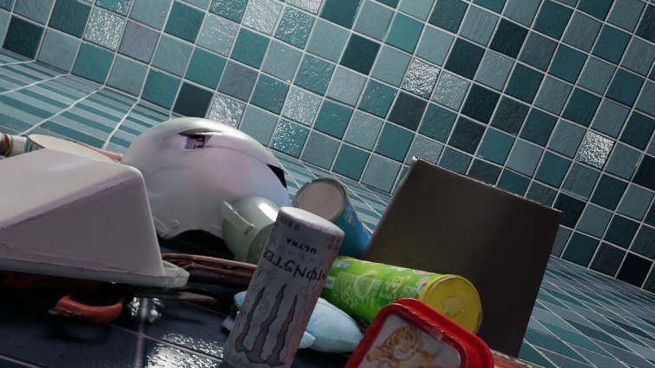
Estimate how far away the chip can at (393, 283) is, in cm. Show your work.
Opposite edges: (324, 284), (482, 311)
Actual size across the line of sight ≈ 16.7 cm
Size in pixels = √((482 - 324)² + (311 - 284)²) = 160 px
Focal length ≈ 790 px
Distance = focal length × actual size / size in pixels = 790 × 16.7 / 160 = 82.5 cm
